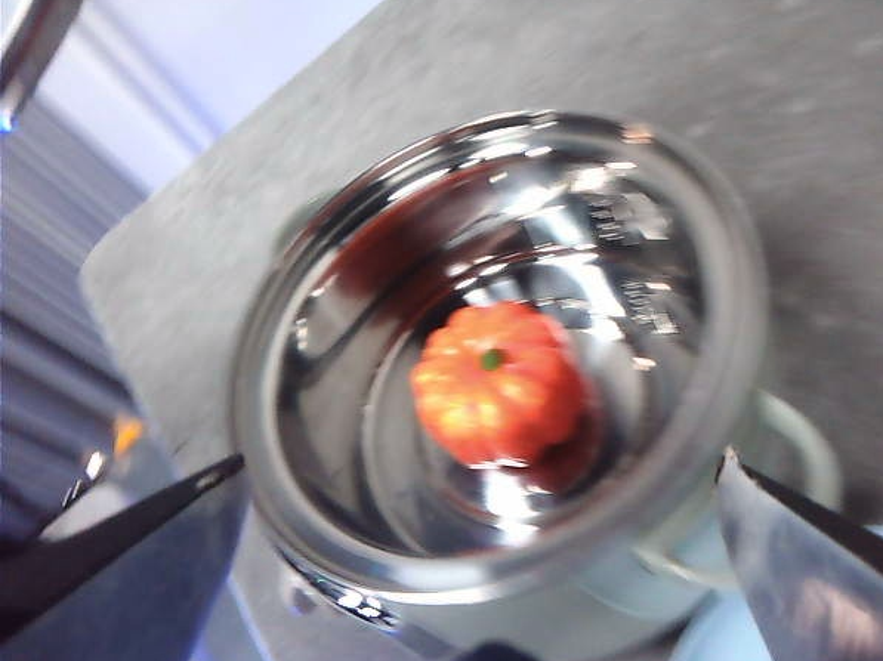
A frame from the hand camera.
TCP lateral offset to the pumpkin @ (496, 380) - right by 0.5 centimeters
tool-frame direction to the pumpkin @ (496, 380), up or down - down
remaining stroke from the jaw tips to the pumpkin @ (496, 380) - 15.5 centimeters
